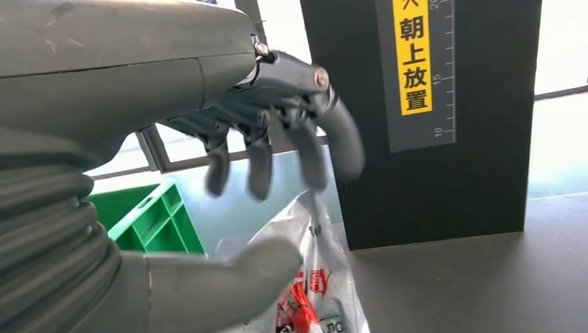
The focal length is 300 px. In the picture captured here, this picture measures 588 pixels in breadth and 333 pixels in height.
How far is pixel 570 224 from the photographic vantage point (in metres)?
0.239

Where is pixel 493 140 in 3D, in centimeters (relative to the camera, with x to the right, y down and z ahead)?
(14.6, -1.7, 21.8)

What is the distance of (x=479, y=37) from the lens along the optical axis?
7.52 inches

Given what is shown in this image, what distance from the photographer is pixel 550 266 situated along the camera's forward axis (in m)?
0.206

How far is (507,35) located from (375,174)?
12.6 cm

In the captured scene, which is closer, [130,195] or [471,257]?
[471,257]

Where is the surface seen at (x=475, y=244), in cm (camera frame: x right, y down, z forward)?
(14.6, 6.5, 24.0)

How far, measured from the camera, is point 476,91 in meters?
0.205

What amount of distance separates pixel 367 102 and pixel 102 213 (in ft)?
0.995

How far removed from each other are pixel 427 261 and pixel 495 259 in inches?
1.88

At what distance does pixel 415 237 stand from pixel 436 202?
0.122ft

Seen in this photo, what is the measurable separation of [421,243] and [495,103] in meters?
0.125

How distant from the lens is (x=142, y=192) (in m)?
0.314

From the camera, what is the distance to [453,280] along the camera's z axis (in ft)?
0.696

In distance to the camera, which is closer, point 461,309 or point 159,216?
point 461,309

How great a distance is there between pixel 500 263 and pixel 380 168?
0.361 feet

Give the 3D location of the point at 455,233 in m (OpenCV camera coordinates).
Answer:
(0.136, 0.059, 0.251)

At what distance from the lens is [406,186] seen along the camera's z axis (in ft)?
0.787

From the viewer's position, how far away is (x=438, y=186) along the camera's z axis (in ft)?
0.777

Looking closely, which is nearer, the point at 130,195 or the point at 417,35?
the point at 417,35

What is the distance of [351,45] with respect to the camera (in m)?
0.201
